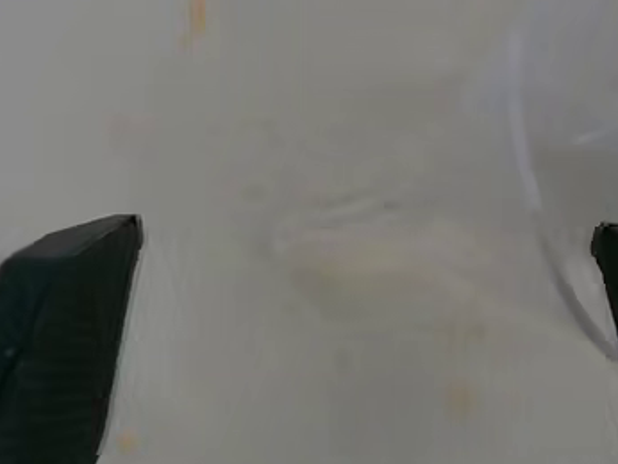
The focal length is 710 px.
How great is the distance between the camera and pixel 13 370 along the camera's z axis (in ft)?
0.202

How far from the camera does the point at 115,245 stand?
0.301ft

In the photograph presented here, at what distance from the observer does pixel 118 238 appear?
0.094m

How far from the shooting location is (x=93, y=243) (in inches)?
3.29

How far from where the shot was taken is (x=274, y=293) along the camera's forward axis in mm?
199

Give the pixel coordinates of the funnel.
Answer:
(588, 174)

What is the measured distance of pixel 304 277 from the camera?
19.8cm
